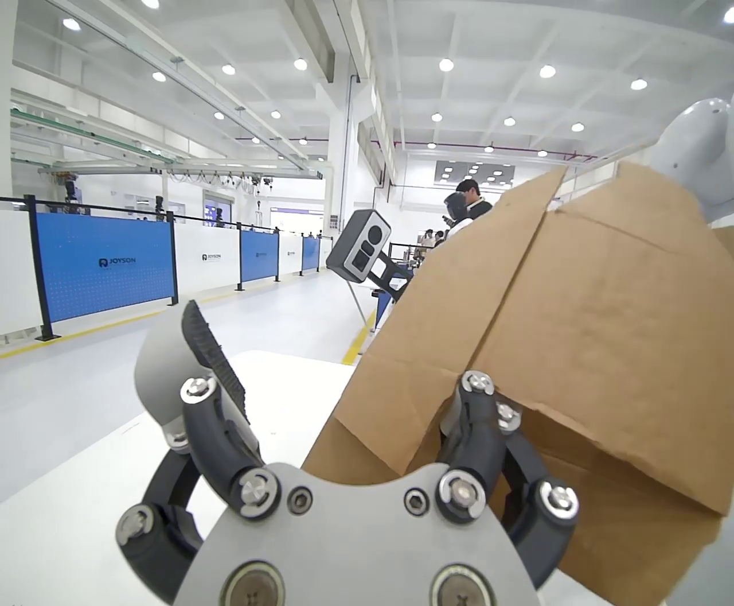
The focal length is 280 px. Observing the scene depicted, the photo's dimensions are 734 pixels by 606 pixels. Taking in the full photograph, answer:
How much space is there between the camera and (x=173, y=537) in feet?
0.203

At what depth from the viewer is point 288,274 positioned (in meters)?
5.977

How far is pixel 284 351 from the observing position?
2.475 m

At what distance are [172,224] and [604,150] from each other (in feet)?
25.924

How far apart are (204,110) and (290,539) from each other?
688.0 cm

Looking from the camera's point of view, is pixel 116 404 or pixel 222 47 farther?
pixel 222 47

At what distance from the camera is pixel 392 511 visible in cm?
6.0

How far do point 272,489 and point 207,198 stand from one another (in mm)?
6880

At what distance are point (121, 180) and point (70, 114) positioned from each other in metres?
1.230

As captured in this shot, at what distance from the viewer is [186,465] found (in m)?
0.079

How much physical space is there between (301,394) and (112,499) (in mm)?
325

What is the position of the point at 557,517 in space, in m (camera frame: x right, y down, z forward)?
(0.048, 0.050, 0.061)

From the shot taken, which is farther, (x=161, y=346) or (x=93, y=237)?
(x=93, y=237)

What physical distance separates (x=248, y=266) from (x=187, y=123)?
3555 millimetres

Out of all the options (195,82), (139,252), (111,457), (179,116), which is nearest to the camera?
(111,457)

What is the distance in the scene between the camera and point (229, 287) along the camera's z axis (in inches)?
179.53

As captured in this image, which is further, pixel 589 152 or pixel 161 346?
pixel 589 152

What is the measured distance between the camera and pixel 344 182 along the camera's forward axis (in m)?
5.119

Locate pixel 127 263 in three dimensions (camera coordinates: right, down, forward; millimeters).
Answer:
(-2293, -468, 2628)

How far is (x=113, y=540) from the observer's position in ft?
0.836

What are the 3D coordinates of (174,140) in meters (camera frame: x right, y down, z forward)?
(-3.958, -3.661, 5.680)

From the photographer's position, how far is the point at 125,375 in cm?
177.5

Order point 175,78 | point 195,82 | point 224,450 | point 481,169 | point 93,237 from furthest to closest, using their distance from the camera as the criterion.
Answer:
point 481,169 > point 195,82 > point 175,78 > point 93,237 > point 224,450
